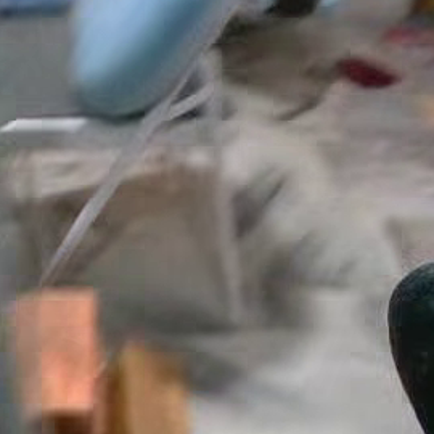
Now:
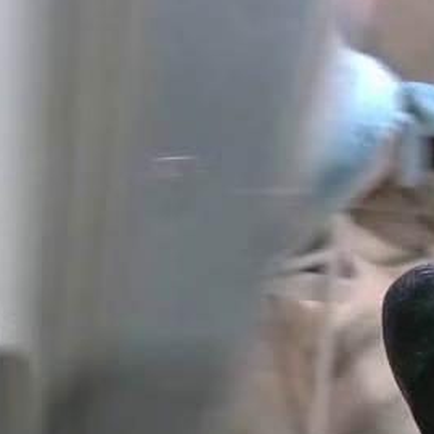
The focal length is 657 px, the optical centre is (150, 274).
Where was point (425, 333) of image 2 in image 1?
on the gripper
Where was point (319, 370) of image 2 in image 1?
[221, 214]
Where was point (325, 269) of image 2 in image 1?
[205, 111]
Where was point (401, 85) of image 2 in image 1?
out of view
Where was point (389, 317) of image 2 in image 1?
on the gripper
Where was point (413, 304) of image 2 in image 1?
on the gripper
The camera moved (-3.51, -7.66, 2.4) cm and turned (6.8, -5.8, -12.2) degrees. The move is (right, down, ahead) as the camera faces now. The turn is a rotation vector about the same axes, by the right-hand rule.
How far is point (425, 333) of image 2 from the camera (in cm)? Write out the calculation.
Same point in image 1: it moves with the camera, so can't triangulate
Depth by eye: about 8.9 cm
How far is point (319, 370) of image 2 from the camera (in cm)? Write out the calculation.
Same point in image 1: (221, 214)
Lens distortion: small
With the camera's turn undone = (221, 214) rotated by (-6.8, 5.8, 12.2) degrees = (292, 315)
Disparity in y = 315 - 370 = -55 px
Pixels from centre = 315 - 274 = 41 px
Depth = (focal length * move down - pixels from centre * move ahead) / disparity = (657 * (-7.66) - 41 * 2.4) / (-55) = (-5032.62 - 98.4) / (-55) = -5131.02 / (-55) = 93.3 cm
